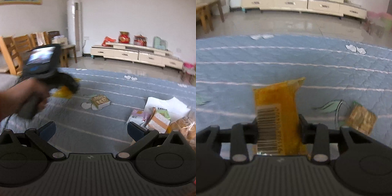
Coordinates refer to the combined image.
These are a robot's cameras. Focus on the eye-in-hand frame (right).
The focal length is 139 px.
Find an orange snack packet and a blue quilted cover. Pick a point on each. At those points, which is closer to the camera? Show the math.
Orange snack packet: pixel (277, 100), depth ≈ 12.1 cm
Blue quilted cover: pixel (244, 70), depth ≈ 27.0 cm
Depths: 12.1 < 27.0
Answer: orange snack packet
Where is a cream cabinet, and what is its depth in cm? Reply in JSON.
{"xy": [300, 4], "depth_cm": 201.8}
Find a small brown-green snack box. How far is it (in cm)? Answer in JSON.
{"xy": [361, 119], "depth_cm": 17.3}
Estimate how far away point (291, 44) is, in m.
0.346
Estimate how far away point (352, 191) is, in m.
0.037
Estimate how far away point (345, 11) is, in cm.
198.6
